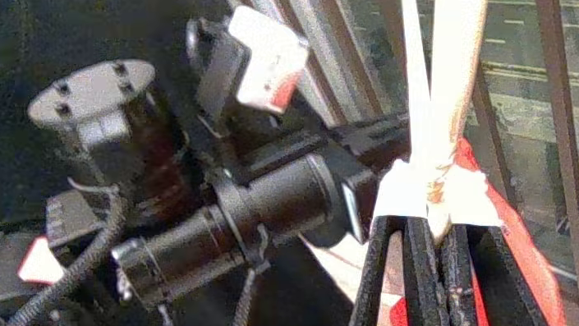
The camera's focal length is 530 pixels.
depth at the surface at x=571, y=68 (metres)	0.621
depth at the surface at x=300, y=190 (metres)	0.269
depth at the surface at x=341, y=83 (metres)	1.064
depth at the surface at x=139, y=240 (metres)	0.268
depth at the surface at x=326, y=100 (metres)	1.157
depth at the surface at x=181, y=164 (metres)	0.264
